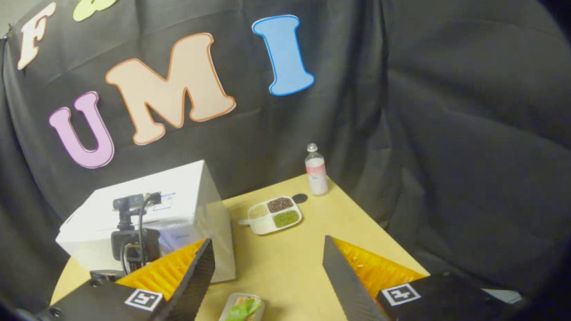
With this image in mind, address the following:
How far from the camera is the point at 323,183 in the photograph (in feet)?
2.258

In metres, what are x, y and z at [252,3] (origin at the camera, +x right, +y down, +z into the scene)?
(-0.091, -0.567, 0.525)

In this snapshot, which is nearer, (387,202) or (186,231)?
(186,231)

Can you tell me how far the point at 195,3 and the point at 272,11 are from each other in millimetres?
254

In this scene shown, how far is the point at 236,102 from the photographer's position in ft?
2.169

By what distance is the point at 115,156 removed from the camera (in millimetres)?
597

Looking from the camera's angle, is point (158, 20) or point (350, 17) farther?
point (350, 17)

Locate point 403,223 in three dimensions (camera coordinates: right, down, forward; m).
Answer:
(0.619, 0.373, 0.982)

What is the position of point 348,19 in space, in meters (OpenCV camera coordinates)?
(0.243, -0.569, 0.619)

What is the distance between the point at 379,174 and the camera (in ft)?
3.085

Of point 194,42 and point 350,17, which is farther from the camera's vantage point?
point 350,17

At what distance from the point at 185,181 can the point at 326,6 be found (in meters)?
0.789

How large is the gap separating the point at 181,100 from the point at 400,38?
2.716 ft

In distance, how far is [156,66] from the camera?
526 mm

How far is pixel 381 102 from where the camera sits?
2.706 feet

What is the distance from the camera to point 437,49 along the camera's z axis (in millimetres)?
517

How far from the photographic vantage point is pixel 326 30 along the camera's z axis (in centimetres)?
63.4

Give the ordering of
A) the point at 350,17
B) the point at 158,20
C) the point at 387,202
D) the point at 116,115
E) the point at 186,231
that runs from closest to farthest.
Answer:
the point at 186,231 < the point at 158,20 < the point at 116,115 < the point at 350,17 < the point at 387,202

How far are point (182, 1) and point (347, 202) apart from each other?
0.892m

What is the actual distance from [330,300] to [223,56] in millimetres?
779

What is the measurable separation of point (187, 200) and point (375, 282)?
399 mm

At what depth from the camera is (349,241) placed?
20.09 inches

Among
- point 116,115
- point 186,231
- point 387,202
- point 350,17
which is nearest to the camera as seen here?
point 186,231
